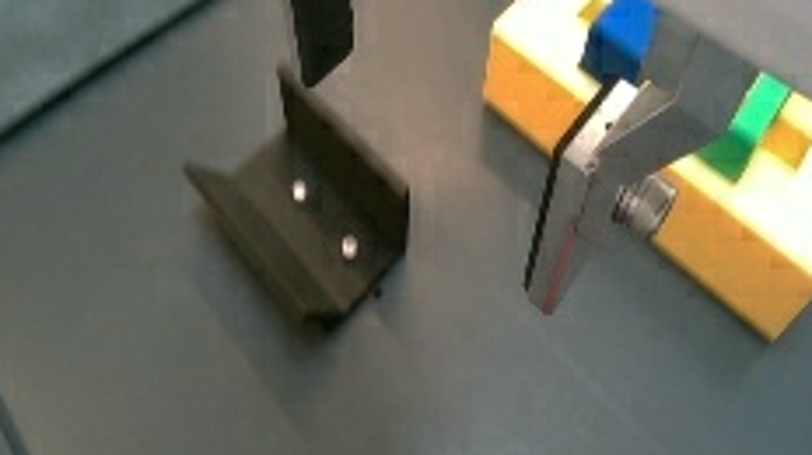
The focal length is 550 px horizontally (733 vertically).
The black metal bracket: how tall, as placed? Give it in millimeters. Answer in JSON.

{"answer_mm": 44}

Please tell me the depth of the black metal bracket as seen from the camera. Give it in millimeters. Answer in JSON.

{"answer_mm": 369}

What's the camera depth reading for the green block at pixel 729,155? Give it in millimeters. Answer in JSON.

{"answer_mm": 312}

